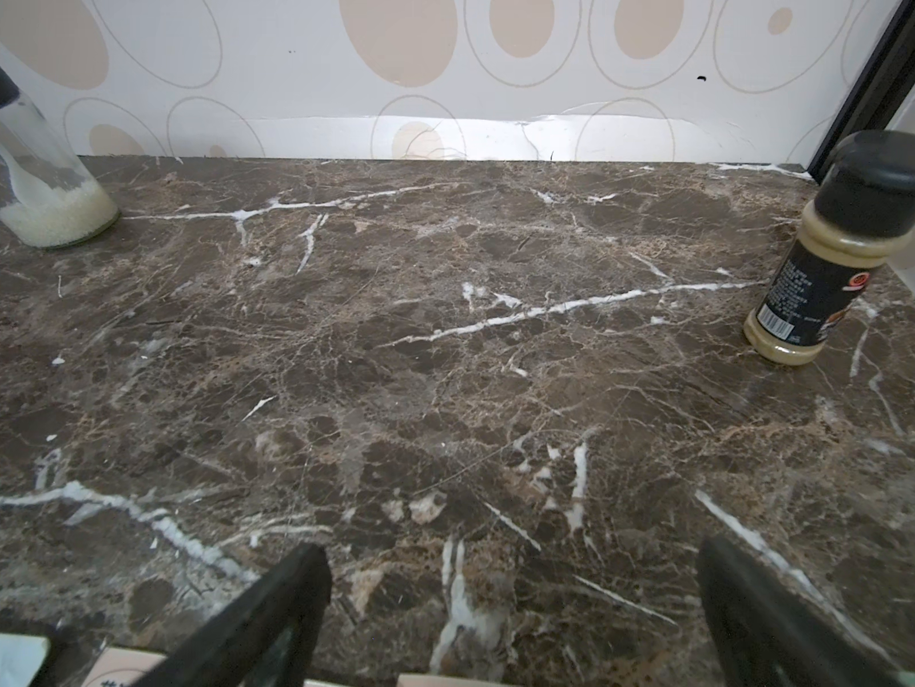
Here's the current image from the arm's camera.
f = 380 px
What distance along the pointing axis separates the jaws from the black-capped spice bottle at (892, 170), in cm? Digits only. 9.6
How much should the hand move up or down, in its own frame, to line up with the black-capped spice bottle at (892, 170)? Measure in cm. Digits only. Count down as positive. -7.7
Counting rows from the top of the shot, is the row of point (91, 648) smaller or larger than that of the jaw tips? larger
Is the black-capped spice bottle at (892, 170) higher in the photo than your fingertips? yes
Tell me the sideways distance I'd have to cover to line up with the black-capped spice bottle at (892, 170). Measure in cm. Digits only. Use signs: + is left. -14.4
